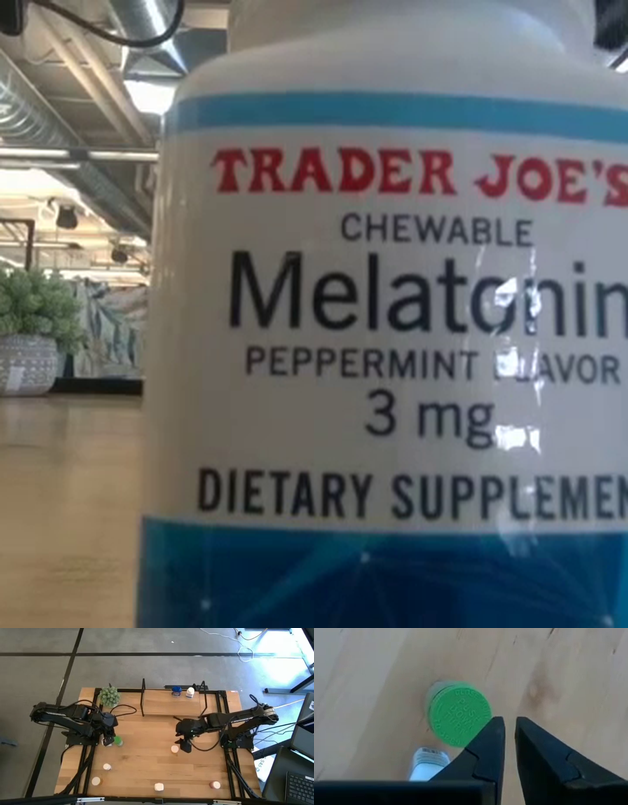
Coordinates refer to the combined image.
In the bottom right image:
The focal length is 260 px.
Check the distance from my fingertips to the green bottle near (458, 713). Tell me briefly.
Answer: Looks like 83 millimeters.
